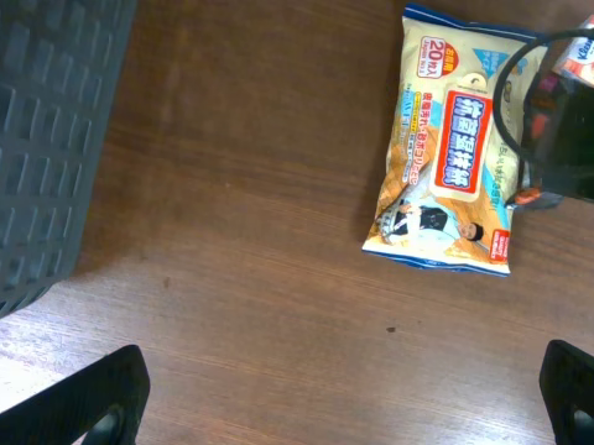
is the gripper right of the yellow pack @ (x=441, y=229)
No.
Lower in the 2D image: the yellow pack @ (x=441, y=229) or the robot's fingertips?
The robot's fingertips are lower in the 2D image.
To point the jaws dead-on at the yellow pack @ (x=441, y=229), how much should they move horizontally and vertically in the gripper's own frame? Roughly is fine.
Move 3 inches right and 3 inches down.
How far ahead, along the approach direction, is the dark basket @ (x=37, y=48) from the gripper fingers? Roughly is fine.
8 inches in the pointing direction.
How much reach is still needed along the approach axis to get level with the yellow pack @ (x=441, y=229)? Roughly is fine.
Something like 10 inches.
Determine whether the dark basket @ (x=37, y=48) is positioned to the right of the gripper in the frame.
No.
